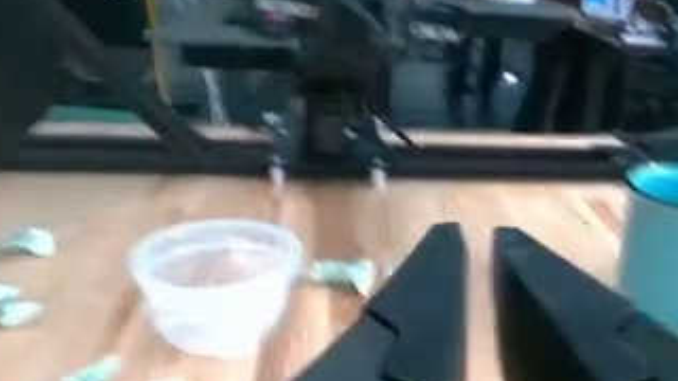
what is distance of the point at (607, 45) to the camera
About 254 cm.
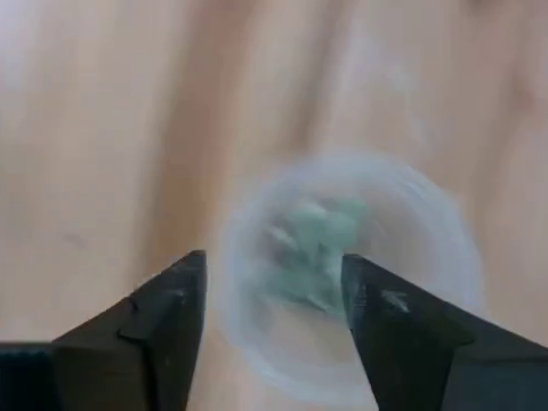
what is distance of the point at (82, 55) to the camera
About 20 cm.
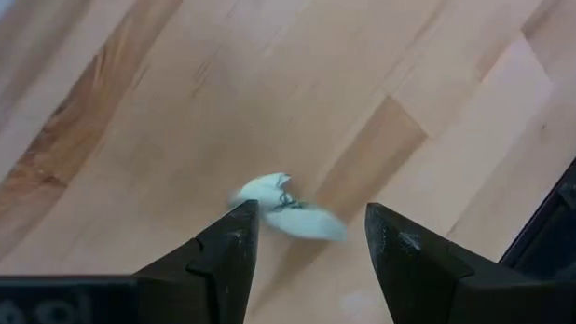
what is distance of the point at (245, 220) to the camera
About 9 cm.
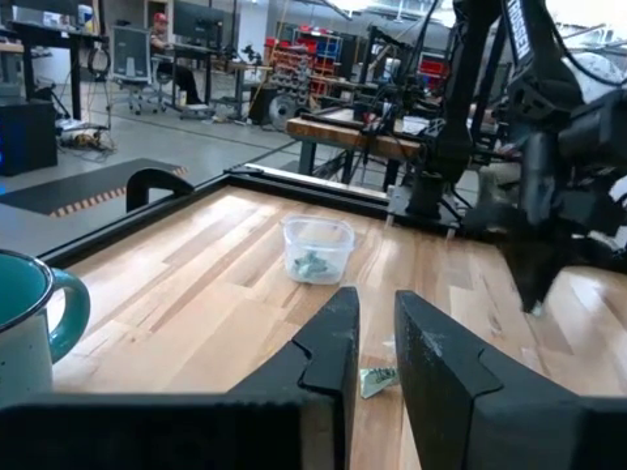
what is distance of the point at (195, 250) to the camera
About 54 cm.
